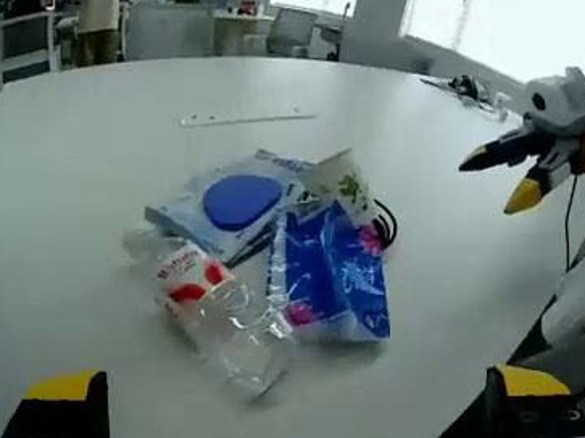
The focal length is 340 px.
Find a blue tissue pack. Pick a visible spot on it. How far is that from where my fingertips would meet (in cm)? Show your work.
Where the fingertips would meet: at (291, 356), depth ≈ 12.4 cm
Blue tissue pack: at (327, 285), depth ≈ 27.2 cm
Ahead = object depth - fingertip depth = 27.2 - 12.4 = 14.8 cm
Right of the fingertips ≈ 2.7 cm
Down from the fingertips ≈ -0.2 cm
Straight-line distance = √(ahead² + right² + down²) = √(14.8² + 2.7² + (-0.2)²) = 15.0 cm
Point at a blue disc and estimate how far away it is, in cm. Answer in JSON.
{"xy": [239, 200], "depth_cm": 38.2}
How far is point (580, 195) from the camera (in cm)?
76.4
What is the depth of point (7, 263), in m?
0.252
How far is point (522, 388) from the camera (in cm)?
7.8
